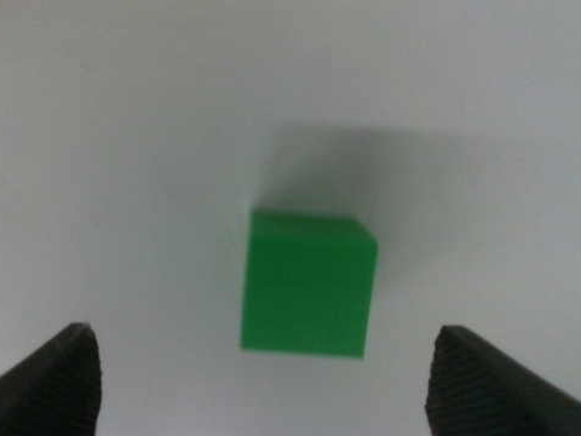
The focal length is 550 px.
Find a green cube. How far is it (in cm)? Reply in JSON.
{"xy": [309, 284], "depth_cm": 19.6}
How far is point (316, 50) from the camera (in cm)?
23.2
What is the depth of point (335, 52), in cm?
23.2
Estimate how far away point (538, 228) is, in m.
0.245
